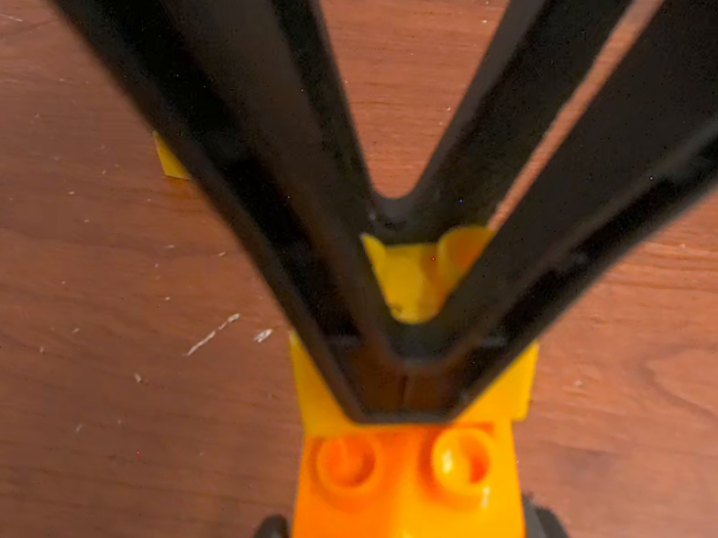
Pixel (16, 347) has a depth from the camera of 19.3 centimetres.
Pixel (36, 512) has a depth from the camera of 16.2 centimetres.
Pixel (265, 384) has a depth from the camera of 17.9 centimetres.
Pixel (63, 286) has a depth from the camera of 20.6 centimetres.
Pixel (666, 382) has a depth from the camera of 17.1 centimetres.
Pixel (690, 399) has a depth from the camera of 16.8 centimetres.
